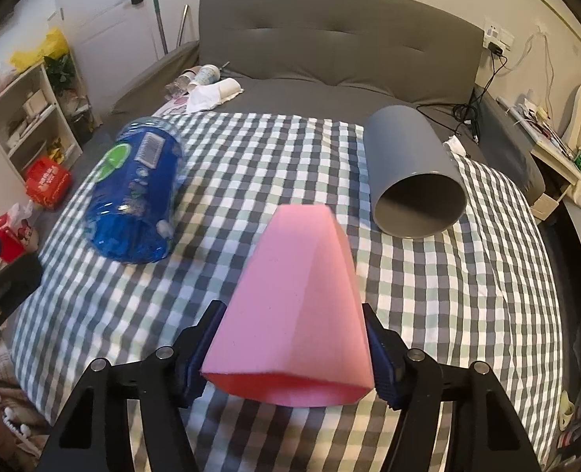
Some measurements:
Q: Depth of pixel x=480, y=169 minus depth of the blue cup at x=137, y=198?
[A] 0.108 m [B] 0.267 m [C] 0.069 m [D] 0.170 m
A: [A]
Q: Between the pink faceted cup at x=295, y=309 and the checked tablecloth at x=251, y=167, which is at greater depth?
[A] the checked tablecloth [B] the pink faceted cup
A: [A]
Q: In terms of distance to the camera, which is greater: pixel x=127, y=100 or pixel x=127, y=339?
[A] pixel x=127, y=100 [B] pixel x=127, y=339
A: [A]
